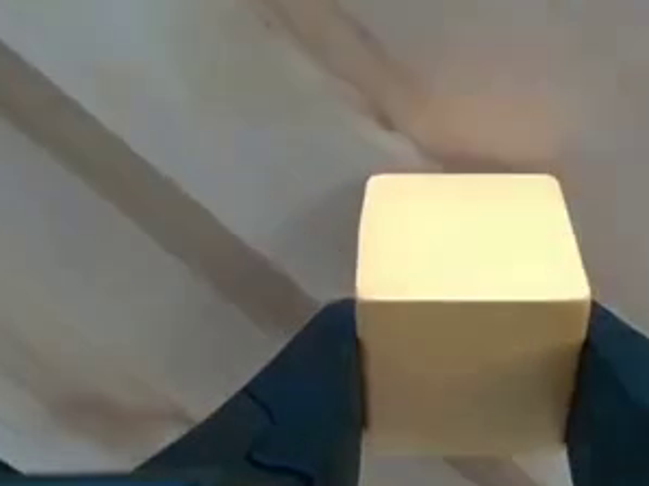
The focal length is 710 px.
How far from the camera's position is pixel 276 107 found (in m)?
0.108

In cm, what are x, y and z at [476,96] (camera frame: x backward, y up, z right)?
(-10.0, 2.1, 2.2)

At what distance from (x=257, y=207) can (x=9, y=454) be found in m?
0.097

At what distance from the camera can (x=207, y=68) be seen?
0.107 m

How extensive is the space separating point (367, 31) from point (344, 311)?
40 millimetres

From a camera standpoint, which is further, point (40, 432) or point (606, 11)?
point (40, 432)

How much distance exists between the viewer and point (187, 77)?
0.356 ft

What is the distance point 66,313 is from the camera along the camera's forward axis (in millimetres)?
142

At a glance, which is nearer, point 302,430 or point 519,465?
point 302,430

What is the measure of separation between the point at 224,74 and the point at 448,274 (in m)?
0.046

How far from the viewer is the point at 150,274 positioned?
13.2 centimetres

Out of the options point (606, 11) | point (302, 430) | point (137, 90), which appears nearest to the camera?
point (302, 430)

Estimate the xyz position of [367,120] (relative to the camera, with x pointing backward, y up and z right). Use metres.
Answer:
(-0.106, 0.019, 0.007)

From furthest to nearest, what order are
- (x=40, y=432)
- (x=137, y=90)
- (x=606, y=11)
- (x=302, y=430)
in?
(x=40, y=432)
(x=137, y=90)
(x=606, y=11)
(x=302, y=430)

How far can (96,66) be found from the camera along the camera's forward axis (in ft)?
0.365

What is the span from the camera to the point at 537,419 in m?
0.094

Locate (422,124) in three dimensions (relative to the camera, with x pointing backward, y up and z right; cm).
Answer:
(-10.4, 1.8, 1.5)

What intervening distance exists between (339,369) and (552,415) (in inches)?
1.24

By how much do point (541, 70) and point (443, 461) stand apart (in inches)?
3.24

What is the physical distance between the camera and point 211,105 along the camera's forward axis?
0.362 ft

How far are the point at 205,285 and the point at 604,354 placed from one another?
73 millimetres

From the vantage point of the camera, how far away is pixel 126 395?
0.151 m
